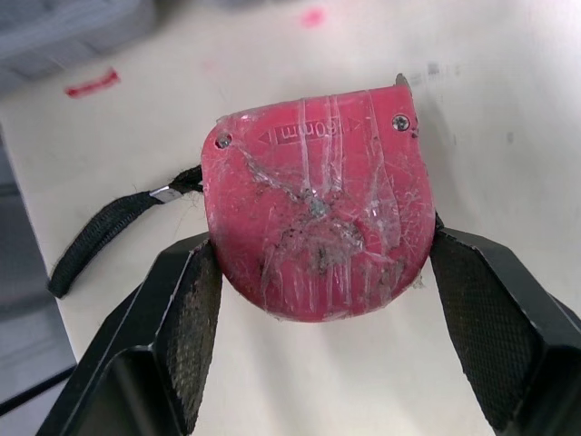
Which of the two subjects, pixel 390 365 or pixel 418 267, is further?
pixel 390 365

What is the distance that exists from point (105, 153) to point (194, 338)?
0.083 m

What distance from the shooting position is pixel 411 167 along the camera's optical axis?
91 millimetres

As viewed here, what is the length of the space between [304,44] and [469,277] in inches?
3.80

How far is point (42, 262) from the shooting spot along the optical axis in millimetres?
122

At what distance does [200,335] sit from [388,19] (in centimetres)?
12.4

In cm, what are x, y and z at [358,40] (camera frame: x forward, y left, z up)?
(12.9, -2.5, 6.4)

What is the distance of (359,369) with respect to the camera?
123 millimetres

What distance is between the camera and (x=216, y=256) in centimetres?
9.3

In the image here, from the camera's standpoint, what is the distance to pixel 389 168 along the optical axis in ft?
0.298

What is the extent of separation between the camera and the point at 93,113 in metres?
0.124

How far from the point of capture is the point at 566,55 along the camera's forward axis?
130mm

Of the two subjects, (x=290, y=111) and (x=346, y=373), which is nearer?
(x=290, y=111)

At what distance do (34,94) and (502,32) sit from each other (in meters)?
0.169

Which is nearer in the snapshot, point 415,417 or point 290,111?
point 290,111

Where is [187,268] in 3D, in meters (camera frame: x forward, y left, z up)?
(0.074, 0.021, -0.011)

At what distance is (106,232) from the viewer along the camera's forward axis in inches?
4.84

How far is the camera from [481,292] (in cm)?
7.2

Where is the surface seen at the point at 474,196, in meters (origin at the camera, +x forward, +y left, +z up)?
(0.127, -0.066, 0.008)

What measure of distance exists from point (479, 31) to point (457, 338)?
0.112m

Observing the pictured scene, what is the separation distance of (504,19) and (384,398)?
144mm
